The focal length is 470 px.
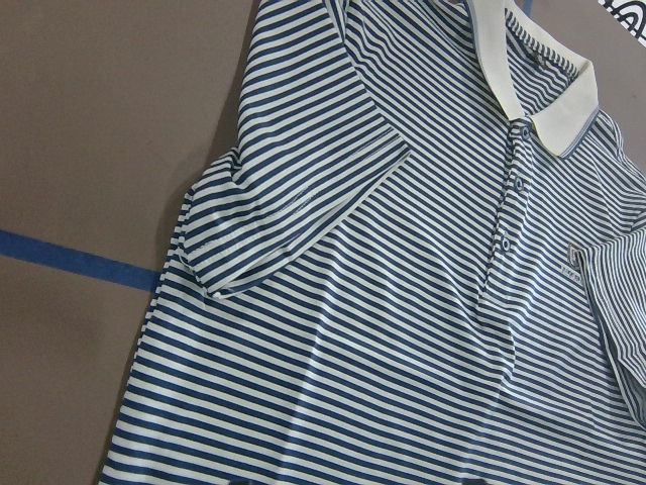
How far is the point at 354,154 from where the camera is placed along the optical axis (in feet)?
0.958

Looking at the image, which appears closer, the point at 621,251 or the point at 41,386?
the point at 41,386

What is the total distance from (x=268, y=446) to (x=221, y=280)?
89 mm

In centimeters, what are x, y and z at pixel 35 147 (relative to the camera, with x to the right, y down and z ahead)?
(-12.6, -4.3, 20.5)

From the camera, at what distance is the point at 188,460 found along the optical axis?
8.58 inches

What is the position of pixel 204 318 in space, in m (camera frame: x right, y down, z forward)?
(-0.059, 0.036, 0.231)

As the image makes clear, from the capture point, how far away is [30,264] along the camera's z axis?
19.9 centimetres

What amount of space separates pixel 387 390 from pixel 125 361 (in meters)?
0.150

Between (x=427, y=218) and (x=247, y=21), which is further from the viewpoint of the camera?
(x=427, y=218)

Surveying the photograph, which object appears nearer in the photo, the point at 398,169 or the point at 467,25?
the point at 398,169

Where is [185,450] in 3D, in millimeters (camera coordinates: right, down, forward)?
(-64, 95, 218)

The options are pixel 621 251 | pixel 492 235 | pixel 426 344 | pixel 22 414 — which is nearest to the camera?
pixel 22 414

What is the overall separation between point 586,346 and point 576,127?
18.8 cm

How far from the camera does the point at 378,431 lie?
0.275m

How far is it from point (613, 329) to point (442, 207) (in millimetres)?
211

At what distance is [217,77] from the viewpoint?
256 mm

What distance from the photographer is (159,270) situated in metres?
0.227

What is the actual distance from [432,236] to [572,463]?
0.711 feet

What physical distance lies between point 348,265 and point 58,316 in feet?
0.501

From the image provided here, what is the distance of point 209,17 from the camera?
10.16 inches

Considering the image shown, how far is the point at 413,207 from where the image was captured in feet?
1.026

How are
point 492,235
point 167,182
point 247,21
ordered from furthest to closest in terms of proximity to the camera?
point 492,235 → point 247,21 → point 167,182

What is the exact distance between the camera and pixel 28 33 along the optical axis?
21.0 centimetres
